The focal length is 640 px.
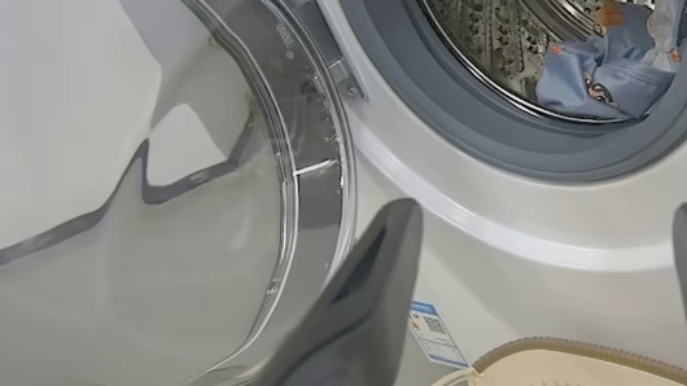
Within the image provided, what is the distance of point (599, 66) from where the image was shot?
45.4 centimetres

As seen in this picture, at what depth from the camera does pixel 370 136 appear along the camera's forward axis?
592mm

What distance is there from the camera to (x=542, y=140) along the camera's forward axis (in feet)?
1.604

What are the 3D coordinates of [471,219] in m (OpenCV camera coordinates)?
(0.112, 0.025, 0.567)

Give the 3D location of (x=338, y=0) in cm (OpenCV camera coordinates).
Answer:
(-0.5, -15.4, 51.9)

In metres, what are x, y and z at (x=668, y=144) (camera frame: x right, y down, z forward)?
(0.211, -0.029, 0.386)

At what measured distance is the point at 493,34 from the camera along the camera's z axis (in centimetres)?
68.2

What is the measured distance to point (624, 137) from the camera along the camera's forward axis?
411 mm

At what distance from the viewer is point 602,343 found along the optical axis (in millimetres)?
534

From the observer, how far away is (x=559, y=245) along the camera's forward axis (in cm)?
51.7

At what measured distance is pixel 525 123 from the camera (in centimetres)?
50.8

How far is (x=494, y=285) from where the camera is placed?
59.3 centimetres
